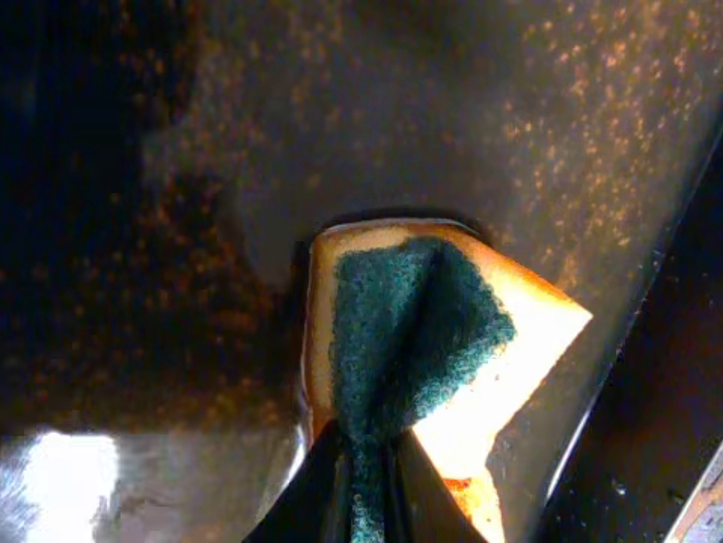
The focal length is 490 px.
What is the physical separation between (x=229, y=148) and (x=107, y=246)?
0.078 ft

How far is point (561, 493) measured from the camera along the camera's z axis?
0.167m

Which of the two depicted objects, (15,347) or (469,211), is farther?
(469,211)

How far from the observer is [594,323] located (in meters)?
0.148

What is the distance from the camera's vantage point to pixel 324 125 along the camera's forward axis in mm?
84

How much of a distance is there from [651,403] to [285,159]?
0.134 m

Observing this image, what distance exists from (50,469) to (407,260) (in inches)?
2.77

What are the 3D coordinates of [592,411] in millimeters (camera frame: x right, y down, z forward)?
(77, 46, 161)

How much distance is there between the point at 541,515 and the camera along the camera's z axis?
0.171m

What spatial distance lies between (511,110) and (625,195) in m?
0.053

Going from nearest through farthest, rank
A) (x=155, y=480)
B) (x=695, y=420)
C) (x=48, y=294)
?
1. (x=48, y=294)
2. (x=155, y=480)
3. (x=695, y=420)

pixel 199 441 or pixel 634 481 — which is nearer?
pixel 199 441

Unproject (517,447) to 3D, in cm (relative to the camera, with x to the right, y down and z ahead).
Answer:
(4.9, 5.5, 15.2)

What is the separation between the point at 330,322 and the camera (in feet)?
0.281

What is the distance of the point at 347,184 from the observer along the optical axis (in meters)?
0.090

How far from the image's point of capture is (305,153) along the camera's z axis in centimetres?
8.4

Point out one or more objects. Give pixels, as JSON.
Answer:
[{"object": "sponge", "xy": [420, 347]}]

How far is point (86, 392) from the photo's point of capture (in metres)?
0.080
